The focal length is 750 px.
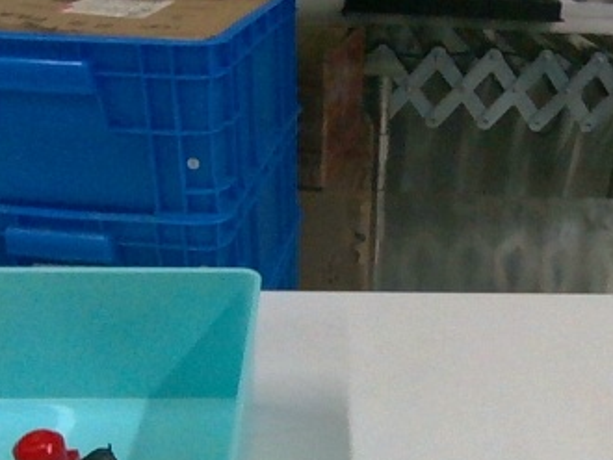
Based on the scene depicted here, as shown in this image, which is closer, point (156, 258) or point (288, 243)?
point (156, 258)

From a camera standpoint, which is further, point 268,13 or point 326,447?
point 268,13

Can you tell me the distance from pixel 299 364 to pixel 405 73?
1.093 metres

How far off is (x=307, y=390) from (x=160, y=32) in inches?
15.07

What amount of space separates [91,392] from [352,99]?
84.0 centimetres

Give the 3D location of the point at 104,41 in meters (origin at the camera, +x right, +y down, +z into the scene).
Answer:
(-0.163, -0.152, 0.645)

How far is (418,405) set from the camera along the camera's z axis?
1.714 ft

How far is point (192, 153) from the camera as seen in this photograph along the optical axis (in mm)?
681

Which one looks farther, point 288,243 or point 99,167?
point 288,243

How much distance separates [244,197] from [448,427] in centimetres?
34.2

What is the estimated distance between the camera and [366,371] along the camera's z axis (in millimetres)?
557

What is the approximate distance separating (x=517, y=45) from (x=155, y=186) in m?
1.120

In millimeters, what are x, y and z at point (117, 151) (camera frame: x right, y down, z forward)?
(-166, -68, 689)

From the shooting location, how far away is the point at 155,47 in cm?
64.1

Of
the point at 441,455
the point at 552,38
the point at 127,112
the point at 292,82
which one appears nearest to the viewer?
the point at 441,455

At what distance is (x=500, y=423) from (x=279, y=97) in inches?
19.41

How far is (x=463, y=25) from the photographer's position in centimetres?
163.2

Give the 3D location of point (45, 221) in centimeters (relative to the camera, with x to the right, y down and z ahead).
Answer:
(-24.3, -0.5, 72.4)

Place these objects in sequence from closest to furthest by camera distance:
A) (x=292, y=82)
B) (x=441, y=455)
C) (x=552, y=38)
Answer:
(x=441, y=455) → (x=292, y=82) → (x=552, y=38)

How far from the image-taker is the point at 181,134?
0.672 m

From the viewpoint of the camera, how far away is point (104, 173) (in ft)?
2.299

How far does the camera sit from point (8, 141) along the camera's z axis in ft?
2.306

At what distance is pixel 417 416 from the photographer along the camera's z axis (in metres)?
0.511
